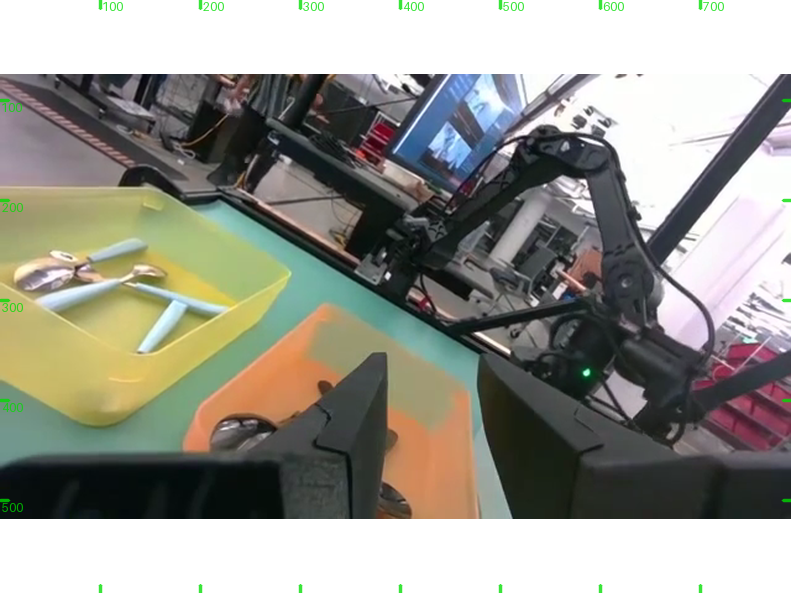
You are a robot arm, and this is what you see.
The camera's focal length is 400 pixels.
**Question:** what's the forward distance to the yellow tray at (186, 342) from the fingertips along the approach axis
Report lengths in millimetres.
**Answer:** approx. 168mm

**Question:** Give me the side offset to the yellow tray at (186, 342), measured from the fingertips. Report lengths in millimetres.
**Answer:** 167mm to the left

